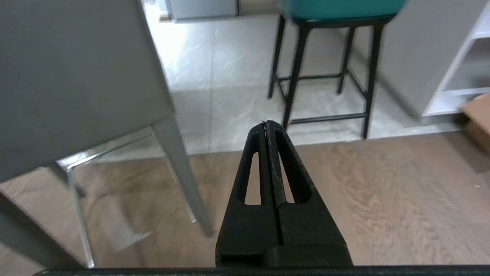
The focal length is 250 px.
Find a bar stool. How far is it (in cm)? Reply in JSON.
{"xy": [312, 13], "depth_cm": 74.6}
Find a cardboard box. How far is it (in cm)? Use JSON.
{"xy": [477, 107], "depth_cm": 101.8}
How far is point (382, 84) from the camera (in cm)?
146.2
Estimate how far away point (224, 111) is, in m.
1.340
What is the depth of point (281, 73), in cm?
160.5
